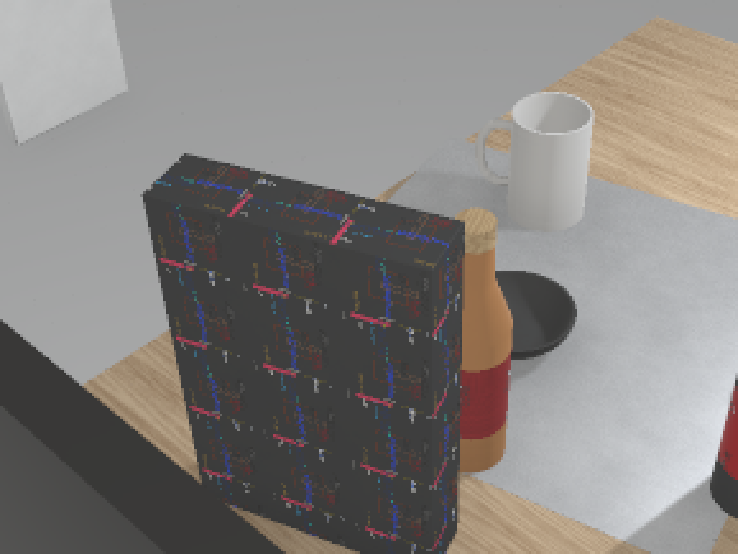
Of the mug at x=545, y=159 and the point at x=445, y=358, the more remote from the camera is the mug at x=545, y=159.
The point at x=220, y=254 has a depth from the camera of 0.719 m.
Measured from the camera, the box at x=317, y=353 is 0.737 m away.
The point at x=573, y=80 lies at roughly 1.384 m from the camera.
Along the camera's viewing axis, the point at x=121, y=246 is 2.458 m out.
The camera sees the point at x=351, y=409 at a depth of 0.757 m.
